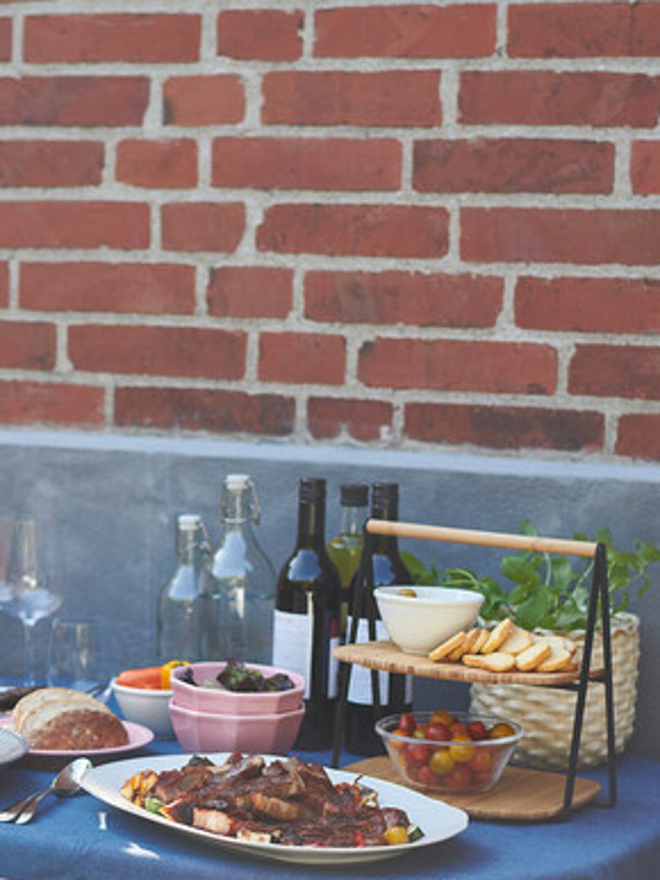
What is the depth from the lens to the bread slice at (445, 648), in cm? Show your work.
Opposite edges: (430, 660), (467, 633)
Physical size parallel to the image plane ≈ 4.7 cm
Size in pixels = √((467 - 430)² + (660 - 633)²) = 46 px
Focal length ≈ 1850 px
Distance from the camera = focal length × physical size / size in pixels = 1850 × 4.7 / 46 = 189.0 cm
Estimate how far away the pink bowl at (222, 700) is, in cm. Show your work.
Opposite edges: (171, 687), (305, 692)
Physical size parallel to the image plane ≈ 14.6 cm
Size in pixels = √((305 - 171)² + (692 - 687)²) = 134 px
Distance from the camera = focal length × physical size / size in pixels = 1850 × 14.6 / 134 = 201.6 cm
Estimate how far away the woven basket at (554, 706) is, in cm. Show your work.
Opposite edges: (469, 691), (638, 691)
Physical size parallel to the image plane ≈ 18.5 cm
Size in pixels = 638 - 469 = 169 px
Distance from the camera = focal length × physical size / size in pixels = 1850 × 18.5 / 169 = 202.5 cm
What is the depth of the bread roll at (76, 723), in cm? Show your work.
Opposite edges: (12, 725), (124, 725)
Physical size parallel to the image plane ≈ 12.4 cm
Size in pixels = 124 - 12 = 112 px
Distance from the camera = focal length × physical size / size in pixels = 1850 × 12.4 / 112 = 204.8 cm
